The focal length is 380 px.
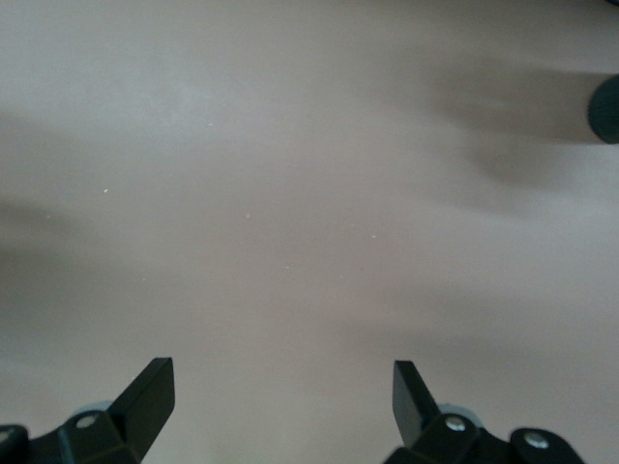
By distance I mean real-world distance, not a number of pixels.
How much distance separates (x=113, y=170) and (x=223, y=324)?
11.38 inches

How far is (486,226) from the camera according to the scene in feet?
1.81

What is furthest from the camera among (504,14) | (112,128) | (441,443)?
(112,128)

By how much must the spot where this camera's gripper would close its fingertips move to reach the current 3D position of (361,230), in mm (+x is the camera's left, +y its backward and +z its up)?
(-84, -396, 64)

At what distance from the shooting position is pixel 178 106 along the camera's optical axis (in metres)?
0.54

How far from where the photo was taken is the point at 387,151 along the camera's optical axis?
1.774ft

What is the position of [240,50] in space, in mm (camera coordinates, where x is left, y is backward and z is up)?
(101, -527, 259)

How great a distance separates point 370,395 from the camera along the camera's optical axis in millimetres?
601

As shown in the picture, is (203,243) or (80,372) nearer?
(203,243)

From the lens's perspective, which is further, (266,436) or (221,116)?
(266,436)

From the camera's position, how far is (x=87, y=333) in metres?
0.60

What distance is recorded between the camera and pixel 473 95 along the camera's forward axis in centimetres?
52.4

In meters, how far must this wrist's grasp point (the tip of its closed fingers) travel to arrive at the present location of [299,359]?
0.46

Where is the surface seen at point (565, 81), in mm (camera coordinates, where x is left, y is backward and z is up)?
(-353, -516, 212)

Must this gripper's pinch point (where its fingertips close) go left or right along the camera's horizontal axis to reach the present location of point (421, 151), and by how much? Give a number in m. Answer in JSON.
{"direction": "right", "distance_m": 0.168}

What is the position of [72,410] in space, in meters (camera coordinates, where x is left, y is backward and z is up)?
(0.405, -0.626, -0.299)

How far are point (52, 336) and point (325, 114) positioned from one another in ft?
1.85

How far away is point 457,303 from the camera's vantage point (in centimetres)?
57.1

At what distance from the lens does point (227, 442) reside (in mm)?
624

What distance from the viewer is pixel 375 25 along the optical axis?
0.52 m

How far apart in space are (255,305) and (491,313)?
364 mm

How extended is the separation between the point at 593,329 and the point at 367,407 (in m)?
0.37

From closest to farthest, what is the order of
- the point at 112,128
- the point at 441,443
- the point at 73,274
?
the point at 441,443 → the point at 112,128 → the point at 73,274

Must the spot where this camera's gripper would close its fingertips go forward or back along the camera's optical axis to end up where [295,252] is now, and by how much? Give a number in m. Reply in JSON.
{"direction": "forward", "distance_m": 0.406}

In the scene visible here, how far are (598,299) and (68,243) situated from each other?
2.690 feet

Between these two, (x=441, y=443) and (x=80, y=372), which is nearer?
(x=441, y=443)

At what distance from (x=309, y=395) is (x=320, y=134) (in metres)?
0.41
